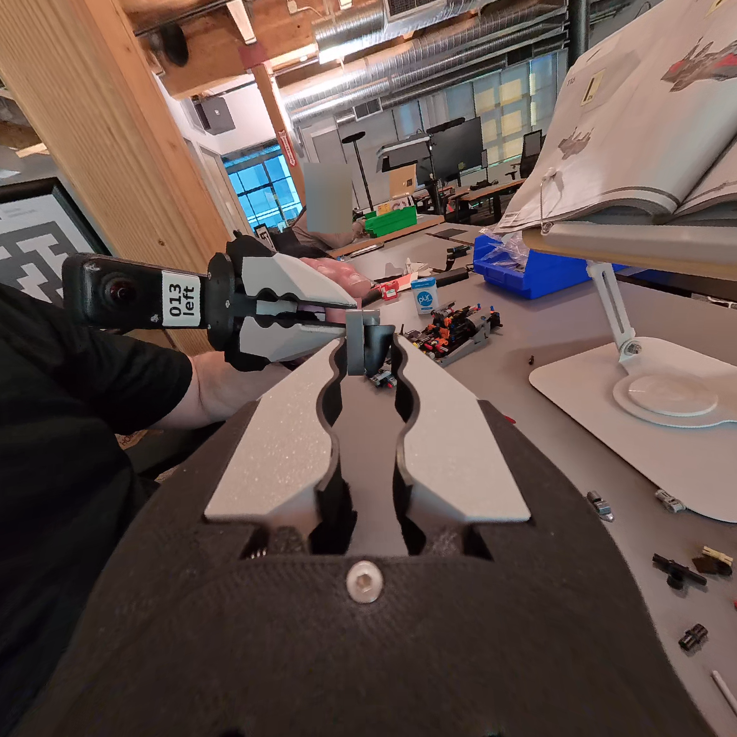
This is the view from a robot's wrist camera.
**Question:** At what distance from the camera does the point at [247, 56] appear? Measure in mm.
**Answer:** 3969 mm

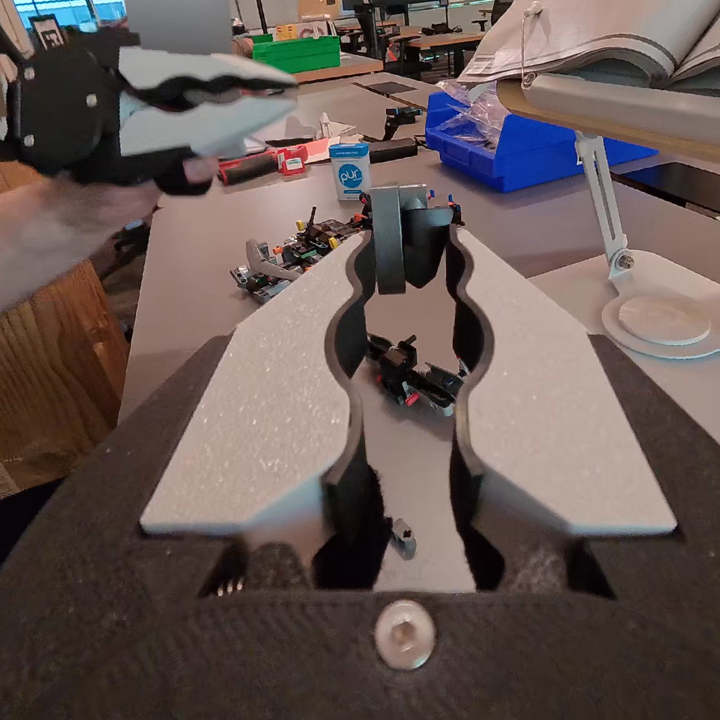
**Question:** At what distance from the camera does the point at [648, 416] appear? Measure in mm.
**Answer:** 76 mm

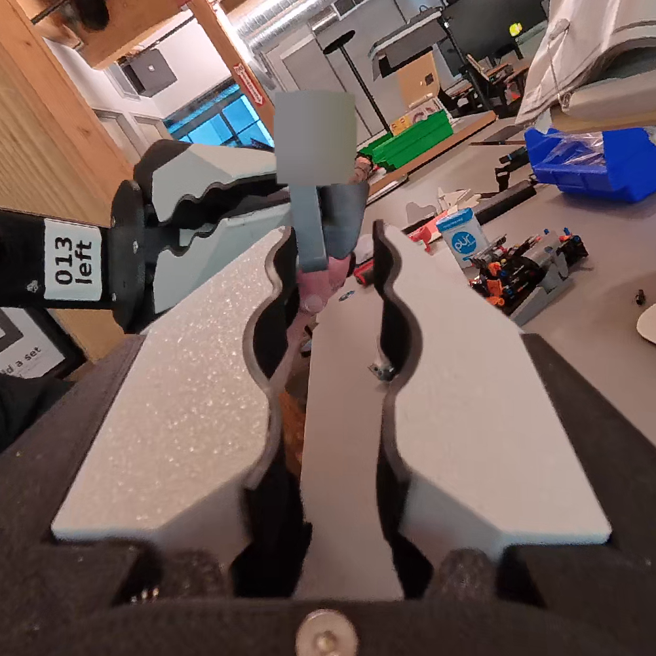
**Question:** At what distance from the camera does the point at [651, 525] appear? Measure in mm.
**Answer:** 66 mm

